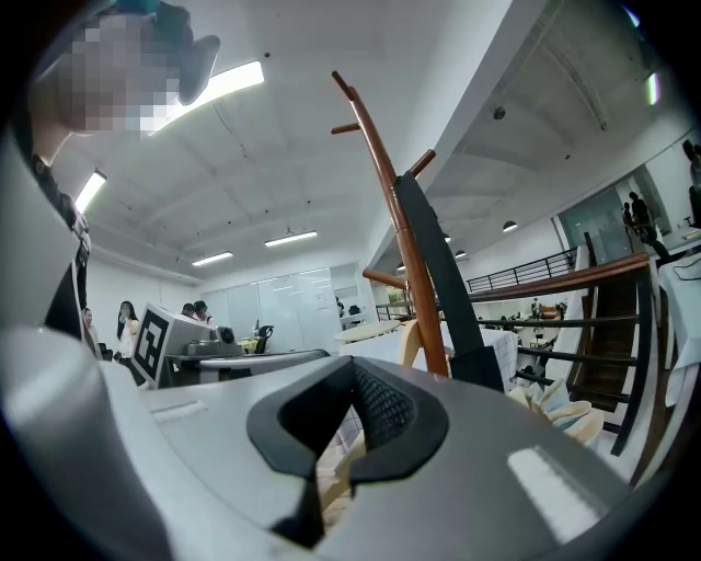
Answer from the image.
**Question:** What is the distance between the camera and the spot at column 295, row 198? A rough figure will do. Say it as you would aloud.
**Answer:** three hundred forty-two centimetres

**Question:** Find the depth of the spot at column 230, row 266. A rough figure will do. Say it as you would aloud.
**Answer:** four hundred sixty-one centimetres

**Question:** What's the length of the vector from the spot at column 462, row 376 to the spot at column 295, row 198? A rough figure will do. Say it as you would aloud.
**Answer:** four hundred three centimetres

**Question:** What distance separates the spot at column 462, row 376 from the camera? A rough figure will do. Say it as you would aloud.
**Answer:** sixteen centimetres

